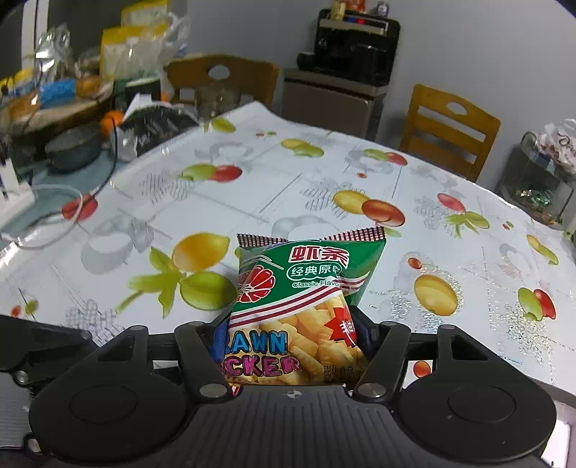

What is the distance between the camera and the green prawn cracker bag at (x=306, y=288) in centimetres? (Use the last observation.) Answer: Roughly 11.1 centimeters
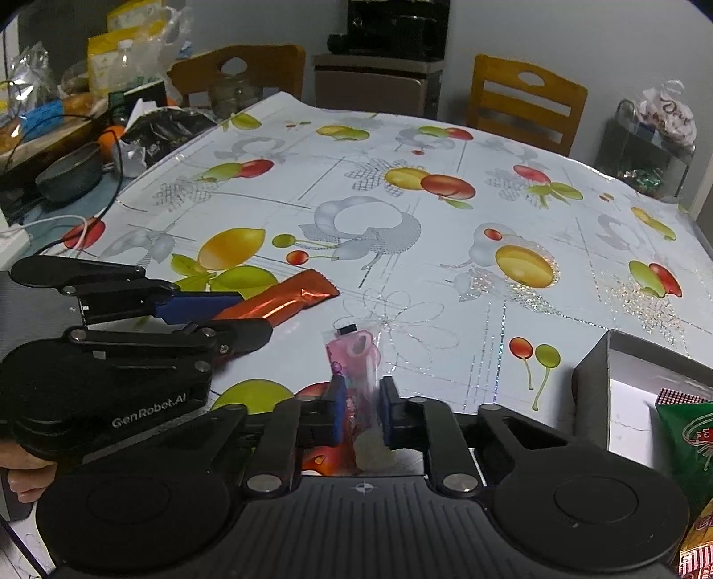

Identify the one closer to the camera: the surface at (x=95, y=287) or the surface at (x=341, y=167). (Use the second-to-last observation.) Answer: The surface at (x=95, y=287)
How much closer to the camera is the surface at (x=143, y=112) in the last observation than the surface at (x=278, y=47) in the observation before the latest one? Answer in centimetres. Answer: 83.0 centimeters
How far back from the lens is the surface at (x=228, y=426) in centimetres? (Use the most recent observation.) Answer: Roughly 7.6 centimeters
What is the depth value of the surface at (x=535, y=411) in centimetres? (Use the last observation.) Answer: Roughly 16.5 centimeters
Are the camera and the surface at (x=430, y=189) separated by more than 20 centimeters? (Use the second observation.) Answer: Yes
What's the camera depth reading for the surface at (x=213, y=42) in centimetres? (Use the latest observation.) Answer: Roughly 85.2 centimeters
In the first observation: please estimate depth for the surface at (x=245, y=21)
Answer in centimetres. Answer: Roughly 100.4 centimeters
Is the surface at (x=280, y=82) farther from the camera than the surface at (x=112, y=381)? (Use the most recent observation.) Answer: Yes
